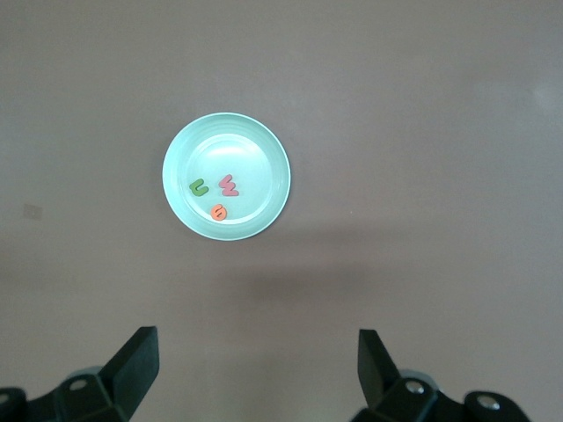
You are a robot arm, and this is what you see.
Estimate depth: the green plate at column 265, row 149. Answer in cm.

roughly 54.0cm

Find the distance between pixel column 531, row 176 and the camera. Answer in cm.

roughly 55.5cm

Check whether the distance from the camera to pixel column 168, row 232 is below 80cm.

yes

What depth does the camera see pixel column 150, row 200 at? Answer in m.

roughly 0.557m

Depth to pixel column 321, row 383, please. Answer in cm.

roughly 59.5cm

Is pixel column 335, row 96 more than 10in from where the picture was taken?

yes

